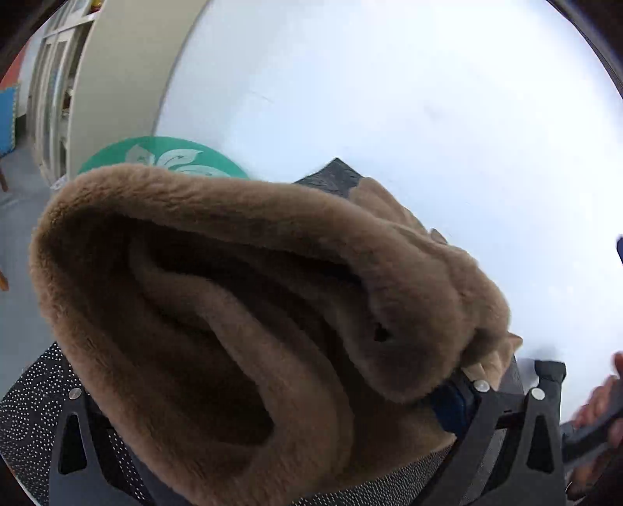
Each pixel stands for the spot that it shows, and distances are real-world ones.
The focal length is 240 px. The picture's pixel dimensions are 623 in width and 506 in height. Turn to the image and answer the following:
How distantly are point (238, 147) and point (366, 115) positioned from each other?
1.311ft

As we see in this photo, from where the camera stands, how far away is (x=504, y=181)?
446 mm

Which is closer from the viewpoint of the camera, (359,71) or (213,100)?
(359,71)

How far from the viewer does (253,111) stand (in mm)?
586

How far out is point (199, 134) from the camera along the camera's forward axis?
67.6 centimetres

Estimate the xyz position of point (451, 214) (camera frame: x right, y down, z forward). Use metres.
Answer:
(0.391, -0.137, 0.559)

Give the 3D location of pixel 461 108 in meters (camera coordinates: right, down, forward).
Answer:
(0.377, -0.383, 0.405)

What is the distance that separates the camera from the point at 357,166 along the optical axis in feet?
1.93

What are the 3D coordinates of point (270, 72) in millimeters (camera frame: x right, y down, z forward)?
(-105, -537, 505)

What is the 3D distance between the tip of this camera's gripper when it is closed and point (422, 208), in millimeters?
580

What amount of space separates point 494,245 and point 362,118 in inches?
20.19

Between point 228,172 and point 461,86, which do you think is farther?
point 228,172

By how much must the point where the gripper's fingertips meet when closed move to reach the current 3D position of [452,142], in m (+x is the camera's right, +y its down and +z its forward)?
(0.363, -0.340, 0.332)

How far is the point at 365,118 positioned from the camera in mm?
514

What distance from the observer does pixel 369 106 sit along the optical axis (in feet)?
1.61

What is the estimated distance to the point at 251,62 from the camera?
497 mm

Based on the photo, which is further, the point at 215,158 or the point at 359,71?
the point at 215,158

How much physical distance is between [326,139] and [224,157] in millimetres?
333

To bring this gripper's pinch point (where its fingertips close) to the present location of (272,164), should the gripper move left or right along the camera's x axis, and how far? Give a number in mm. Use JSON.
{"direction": "left", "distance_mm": 105}

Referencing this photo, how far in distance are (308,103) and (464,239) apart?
0.57 metres

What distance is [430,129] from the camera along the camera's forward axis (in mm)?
469

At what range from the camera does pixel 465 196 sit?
0.52m

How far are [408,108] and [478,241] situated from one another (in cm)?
41.1

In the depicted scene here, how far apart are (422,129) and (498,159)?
0.22 m
